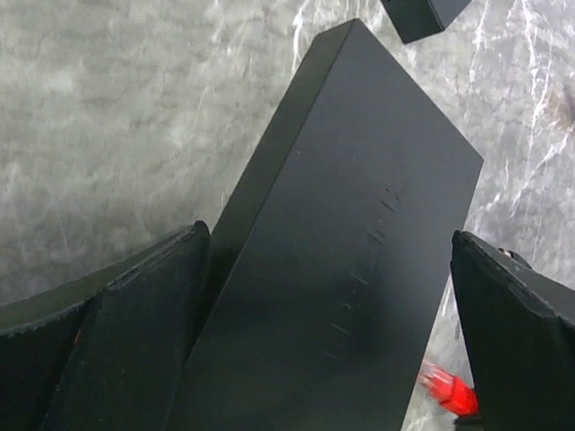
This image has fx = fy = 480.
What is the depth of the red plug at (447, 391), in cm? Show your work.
True size ≈ 1.5 cm
Endpoints: (439, 405), (457, 378)
Size in pixels = √((457 − 439)² + (405 − 378)²) = 32 px
Distance from the camera = focal length × true size ÷ size in pixels = 480 × 1.5 ÷ 32 = 22.5 cm
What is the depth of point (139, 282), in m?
0.101
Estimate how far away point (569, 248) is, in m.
0.353
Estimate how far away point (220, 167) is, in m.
0.167
